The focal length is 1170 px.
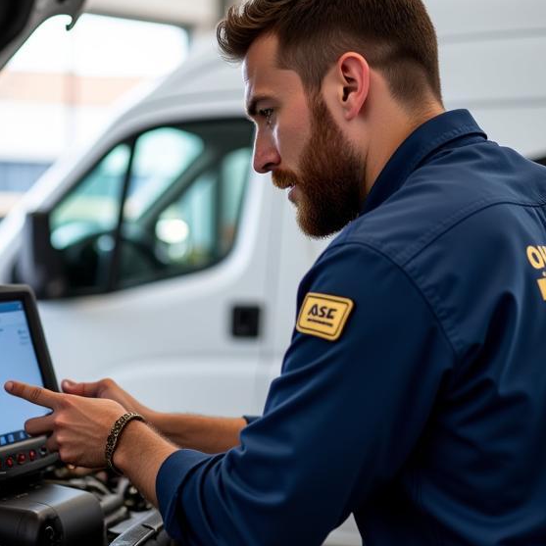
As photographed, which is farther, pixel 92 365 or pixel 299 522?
pixel 92 365

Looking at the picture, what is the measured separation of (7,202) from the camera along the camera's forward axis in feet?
32.4

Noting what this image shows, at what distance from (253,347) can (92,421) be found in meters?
2.66

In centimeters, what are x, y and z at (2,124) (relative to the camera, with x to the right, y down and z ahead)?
(-222, -121, 962)

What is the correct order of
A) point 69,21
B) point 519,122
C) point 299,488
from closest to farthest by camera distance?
point 299,488, point 69,21, point 519,122

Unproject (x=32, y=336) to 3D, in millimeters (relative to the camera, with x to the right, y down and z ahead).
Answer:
(-461, 122, 2231)

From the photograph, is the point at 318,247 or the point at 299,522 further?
the point at 318,247

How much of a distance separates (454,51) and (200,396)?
1577mm

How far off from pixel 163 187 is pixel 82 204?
33 cm

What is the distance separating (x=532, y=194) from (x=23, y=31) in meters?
1.73

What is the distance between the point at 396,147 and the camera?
172cm

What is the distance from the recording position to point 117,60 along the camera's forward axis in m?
9.24

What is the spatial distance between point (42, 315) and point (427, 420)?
11.0 ft

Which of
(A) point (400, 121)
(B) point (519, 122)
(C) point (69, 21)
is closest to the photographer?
(A) point (400, 121)

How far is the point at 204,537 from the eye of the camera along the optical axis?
1534 millimetres

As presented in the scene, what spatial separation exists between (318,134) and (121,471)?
1.90 feet

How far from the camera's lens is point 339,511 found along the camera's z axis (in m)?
1.48

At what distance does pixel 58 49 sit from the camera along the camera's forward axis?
30.1 feet

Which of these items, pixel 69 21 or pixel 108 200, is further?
pixel 108 200

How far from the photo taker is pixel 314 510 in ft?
4.78

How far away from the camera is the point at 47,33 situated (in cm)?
872

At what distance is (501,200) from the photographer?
1.58 metres

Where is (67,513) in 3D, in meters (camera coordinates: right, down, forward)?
(-0.35, 0.40, 1.94)
